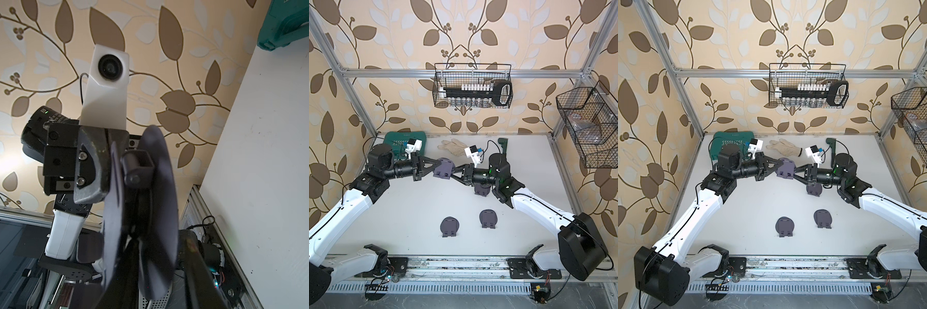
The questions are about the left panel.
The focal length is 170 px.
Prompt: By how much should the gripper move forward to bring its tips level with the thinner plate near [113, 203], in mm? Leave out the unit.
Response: 11

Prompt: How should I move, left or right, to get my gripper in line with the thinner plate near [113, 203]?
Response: left

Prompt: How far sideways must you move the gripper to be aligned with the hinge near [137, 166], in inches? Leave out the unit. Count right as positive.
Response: -0.5

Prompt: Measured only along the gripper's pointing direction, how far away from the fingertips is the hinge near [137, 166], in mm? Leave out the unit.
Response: 11

